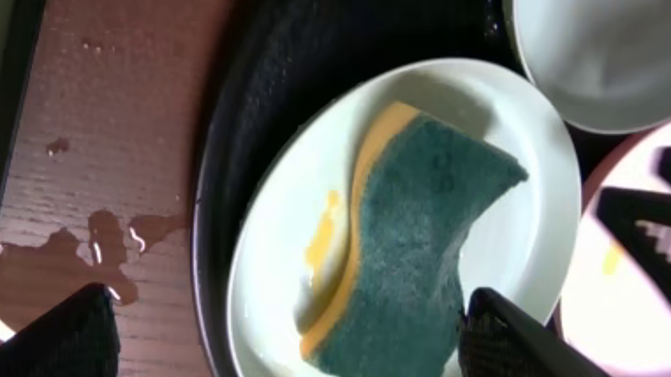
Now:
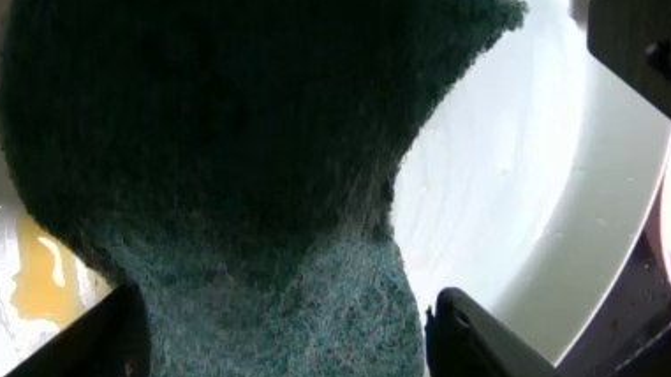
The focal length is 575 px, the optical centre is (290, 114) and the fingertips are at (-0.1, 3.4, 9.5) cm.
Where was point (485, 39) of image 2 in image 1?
[514, 182]
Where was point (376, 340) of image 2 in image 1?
[450, 303]
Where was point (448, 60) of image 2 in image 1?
[502, 187]
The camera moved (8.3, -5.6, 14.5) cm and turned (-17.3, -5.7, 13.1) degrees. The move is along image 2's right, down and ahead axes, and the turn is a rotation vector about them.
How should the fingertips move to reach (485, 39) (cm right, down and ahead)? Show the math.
Same point in image 1: (514, 182)
Lens distortion: small
Corrected for the turn = (514, 182) rotated by (17.3, 5.7, -13.1) degrees = (579, -57)
Shift in y = -57 - 39 = -96 px
Pixels from centre = -57 - 114 = -171 px
Depth = (focal length · move down - pixels from centre · move ahead) / shift = (575 · (-5.6) - (-171) · 14.5) / (-96) = (-3220 - (-2479.5)) / (-96) = -740.5 / (-96) = 7.7 cm
Right of the camera = (x - centre x) · depth / focal length = (485 - 290) · 7.7 / 575 = 2.6 cm
Down from the camera = (y - centre y) · depth / focal length = (39 - 114) · 7.7 / 575 = -1.0 cm
Offset = (right, down, depth) - fingertips = (2.6, -1.0, 7.7) - (-0.1, 3.4, 9.5) = (2.7, -4.4, -1.8) cm
Between the fingers? no
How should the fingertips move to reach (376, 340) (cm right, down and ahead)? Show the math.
Same point in image 1: (450, 303)
Lens distortion: small
Corrected for the turn = (450, 303) rotated by (17.3, 5.7, -13.1) degrees = (525, 81)
Shift in y = 81 - 340 = -259 px
Pixels from centre = 81 - 114 = -33 px
Depth = (focal length · move down - pixels from centre · move ahead) / shift = (575 · (-5.6) - (-33) · 14.5) / (-259) = (-3220 - (-478.5)) / (-259) = -2741.5 / (-259) = 10.6 cm
Right of the camera = (x - centre x) · depth / focal length = (376 - 290) · 10.6 / 575 = 1.6 cm
Down from the camera = (y - centre y) · depth / focal length = (340 - 114) · 10.6 / 575 = 4.2 cm
Offset = (right, down, depth) - fingertips = (1.6, 4.2, 10.6) - (-0.1, 3.4, 9.5) = (1.7, 0.8, 1.1) cm
Between the fingers? maybe
